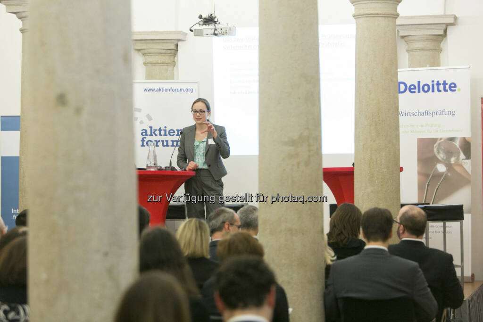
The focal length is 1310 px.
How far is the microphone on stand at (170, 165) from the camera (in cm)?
1137.8
